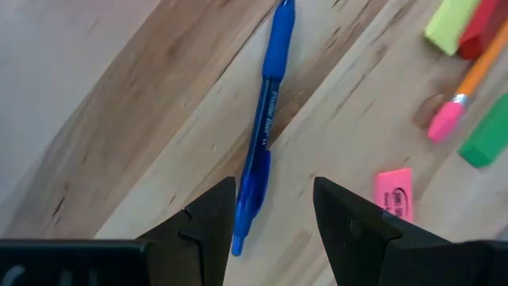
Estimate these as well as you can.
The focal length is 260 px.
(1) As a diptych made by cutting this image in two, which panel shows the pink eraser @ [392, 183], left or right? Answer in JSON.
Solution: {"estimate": "right"}
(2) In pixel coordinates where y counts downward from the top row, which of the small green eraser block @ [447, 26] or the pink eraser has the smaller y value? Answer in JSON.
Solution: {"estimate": "the small green eraser block"}
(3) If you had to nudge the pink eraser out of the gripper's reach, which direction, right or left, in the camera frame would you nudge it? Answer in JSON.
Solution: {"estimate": "right"}
